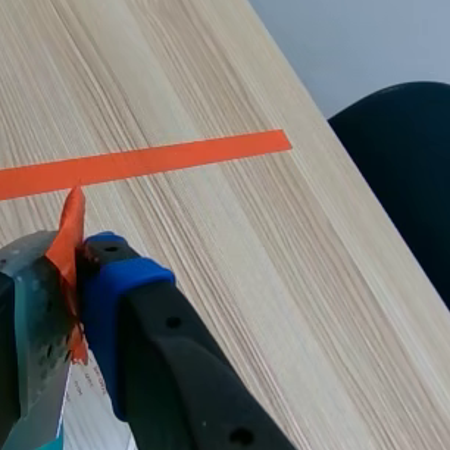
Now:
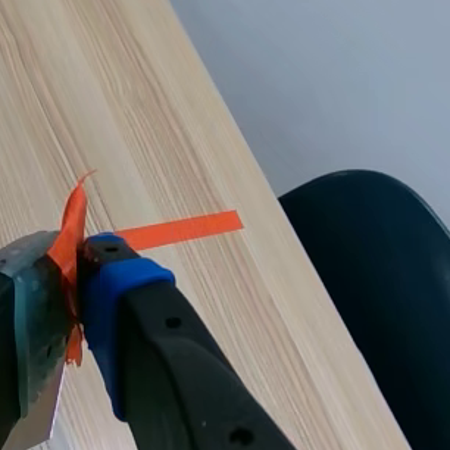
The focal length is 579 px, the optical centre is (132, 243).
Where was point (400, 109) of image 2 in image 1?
[435, 46]
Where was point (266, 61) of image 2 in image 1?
[289, 0]
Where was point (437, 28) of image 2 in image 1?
out of view
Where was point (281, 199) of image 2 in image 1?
[332, 120]
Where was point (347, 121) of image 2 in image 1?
[377, 63]
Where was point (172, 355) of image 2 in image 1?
on the gripper
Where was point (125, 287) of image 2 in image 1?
on the gripper
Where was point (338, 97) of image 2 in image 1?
[367, 37]
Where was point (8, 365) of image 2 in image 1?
on the gripper
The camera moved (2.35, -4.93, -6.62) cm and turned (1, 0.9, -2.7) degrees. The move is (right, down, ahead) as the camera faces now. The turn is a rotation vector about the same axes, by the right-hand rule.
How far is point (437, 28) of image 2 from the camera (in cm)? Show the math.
Match in image 1: out of view, so can't triangulate
Depth ≈ 91.6 cm
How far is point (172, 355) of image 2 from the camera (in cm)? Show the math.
Match in image 1: it moves with the camera, so can't triangulate
Depth ≈ 8.2 cm
